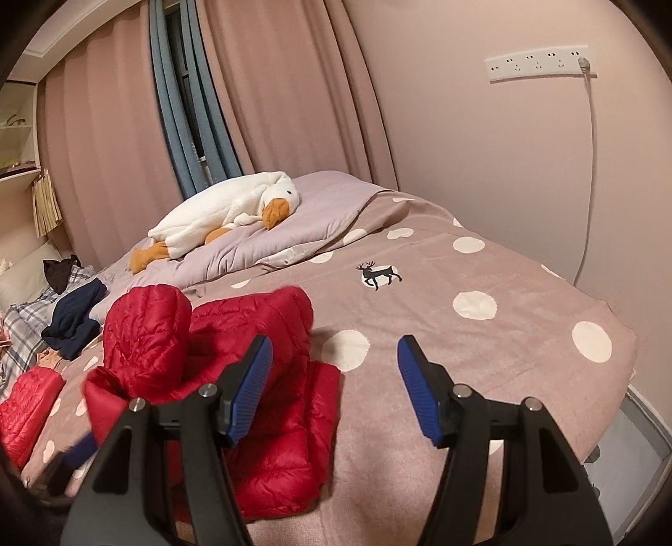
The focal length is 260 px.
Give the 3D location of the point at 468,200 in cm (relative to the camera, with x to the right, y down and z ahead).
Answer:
(55.0, -31.2, 94.9)

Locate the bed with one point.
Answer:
(483, 357)

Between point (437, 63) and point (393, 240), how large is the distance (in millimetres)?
822

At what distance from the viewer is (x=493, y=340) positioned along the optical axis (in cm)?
25.9

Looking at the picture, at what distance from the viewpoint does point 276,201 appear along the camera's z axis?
2.668ft

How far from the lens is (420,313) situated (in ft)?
1.126

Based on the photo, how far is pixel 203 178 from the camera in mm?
1238

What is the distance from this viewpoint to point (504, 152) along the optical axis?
0.656 metres

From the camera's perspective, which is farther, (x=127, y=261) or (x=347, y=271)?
(x=127, y=261)

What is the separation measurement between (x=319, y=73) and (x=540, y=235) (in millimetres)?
1348

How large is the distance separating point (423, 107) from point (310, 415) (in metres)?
1.227

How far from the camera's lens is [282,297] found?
255 millimetres

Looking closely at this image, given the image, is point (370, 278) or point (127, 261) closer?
point (370, 278)

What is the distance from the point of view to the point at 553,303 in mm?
264

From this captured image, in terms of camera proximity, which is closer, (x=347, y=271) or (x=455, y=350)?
(x=455, y=350)

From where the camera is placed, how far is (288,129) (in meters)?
1.232

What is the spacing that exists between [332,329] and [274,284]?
0.218 m

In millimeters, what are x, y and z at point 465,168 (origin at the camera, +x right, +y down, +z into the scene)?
(519, -428, 882)
